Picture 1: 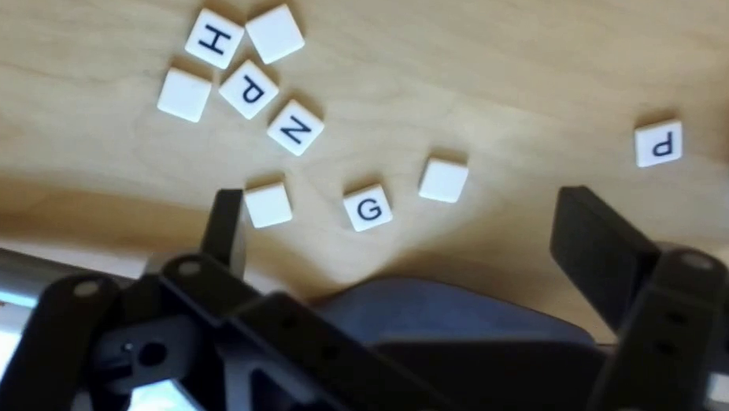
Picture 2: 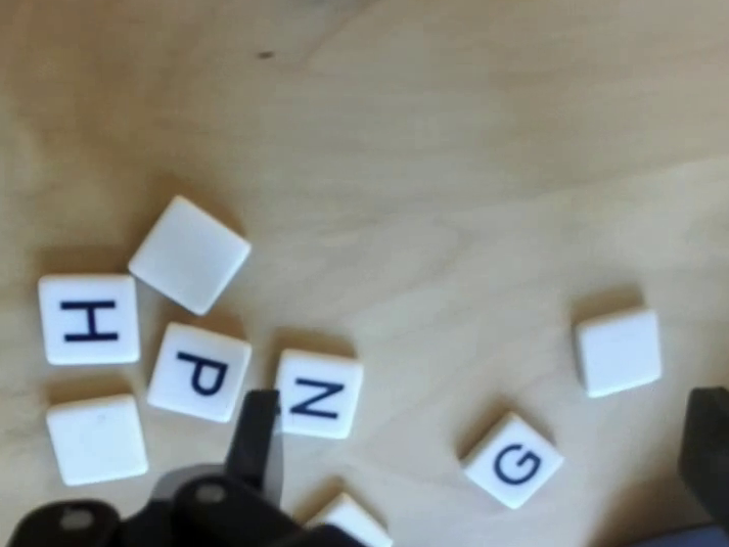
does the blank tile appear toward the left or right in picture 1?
left
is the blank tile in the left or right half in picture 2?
left
